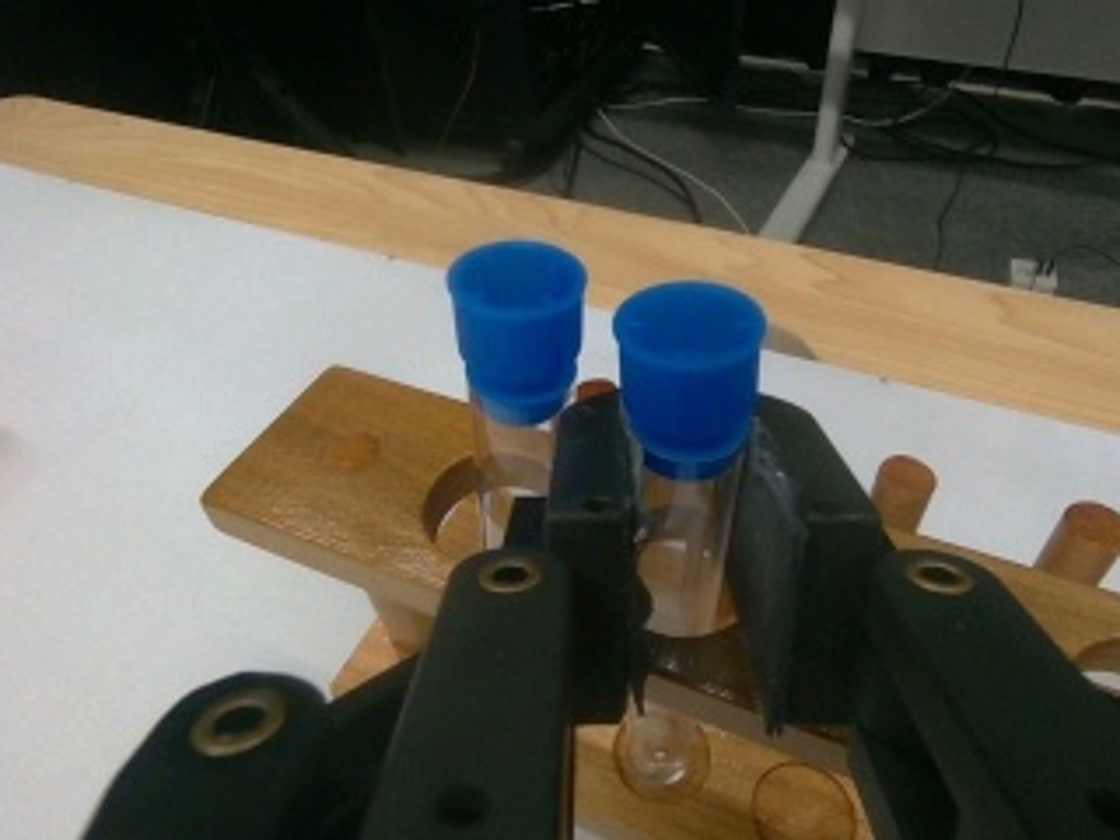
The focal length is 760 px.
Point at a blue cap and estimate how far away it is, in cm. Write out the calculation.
Position in the image: (691, 323)
Endpoints: (689, 281), (689, 477)
Apparent span = 477 - 281 = 196 px
True span: about 1.9 cm
Depth = focal length * true span / apparent span = 760 * 1.9 / 196 = 7.4 cm
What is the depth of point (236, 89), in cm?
137.8
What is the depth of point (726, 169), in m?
1.611
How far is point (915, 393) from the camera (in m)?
0.248
